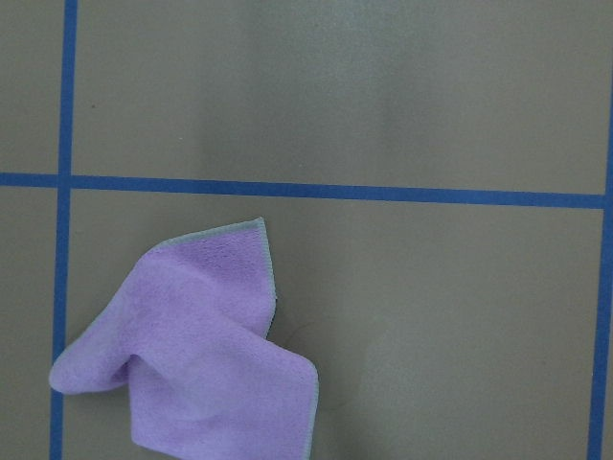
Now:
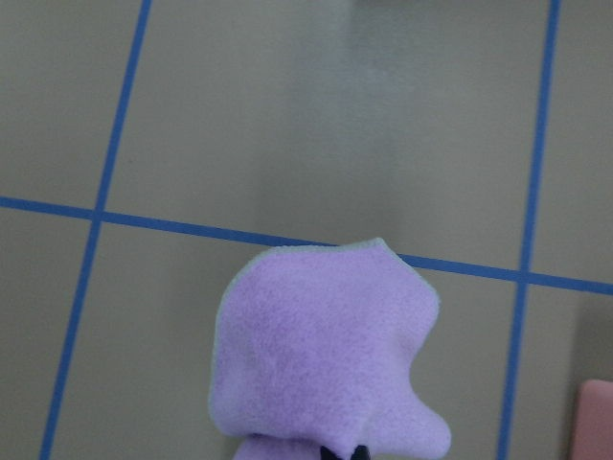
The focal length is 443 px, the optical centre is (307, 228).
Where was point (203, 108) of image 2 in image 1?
[177, 23]
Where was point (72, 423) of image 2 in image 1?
[78, 433]
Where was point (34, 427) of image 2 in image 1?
[34, 443]
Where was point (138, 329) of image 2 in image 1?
hidden
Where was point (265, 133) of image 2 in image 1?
[264, 48]
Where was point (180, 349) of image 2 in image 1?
hidden
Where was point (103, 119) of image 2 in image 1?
[48, 53]
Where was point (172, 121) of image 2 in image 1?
[139, 45]
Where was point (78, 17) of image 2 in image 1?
out of view
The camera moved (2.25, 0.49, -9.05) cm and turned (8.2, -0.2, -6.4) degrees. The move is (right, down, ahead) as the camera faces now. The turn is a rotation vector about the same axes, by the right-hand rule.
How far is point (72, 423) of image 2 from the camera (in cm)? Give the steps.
Same point in image 1: (78, 433)
Lens distortion: small
Corrected for the turn = (78, 433) rotated by (-8.2, 0.2, 6.4) degrees = (36, 485)
Parallax in y = 485 − 423 = 62 px
Pixels from centre = 485 − 228 = 257 px
Depth = (focal length × move down − pixels from centre × move ahead) / parallax = (443 × 0.49 − 257 × (-9.05)) / 62 = (217.07 − (-2325.85)) / 62 = 2542.92 / 62 = 41.0 cm
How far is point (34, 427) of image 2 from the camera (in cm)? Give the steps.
Same point in image 1: (34, 443)
Lens distortion: small
Corrected for the turn = (34, 443) rotated by (-8.2, 0.2, 6.4) degrees = (-13, 491)
Parallax in y = 491 − 427 = 64 px
Pixels from centre = 491 − 228 = 263 px
Depth = (focal length × move down − pixels from centre × move ahead) / parallax = (443 × 0.49 − 263 × (-9.05)) / 64 = (217.07 − (-2380.15)) / 64 = 2597.22 / 64 = 40.6 cm
